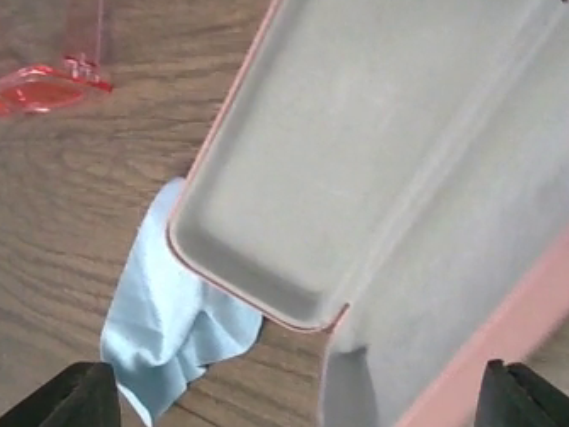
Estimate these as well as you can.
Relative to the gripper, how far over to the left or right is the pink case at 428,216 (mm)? Approximately 41mm to the right.
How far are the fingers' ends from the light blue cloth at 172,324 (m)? Looks like 0.208m.
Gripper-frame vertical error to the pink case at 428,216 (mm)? For the arm to point straight at the pink case at 428,216, its up/down shift in the gripper's own frame is 32mm down.
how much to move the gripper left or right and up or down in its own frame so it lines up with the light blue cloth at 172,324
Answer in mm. The gripper should go 54mm to the left and 117mm down.
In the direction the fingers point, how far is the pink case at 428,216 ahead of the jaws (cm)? 11.0cm along the approach axis.
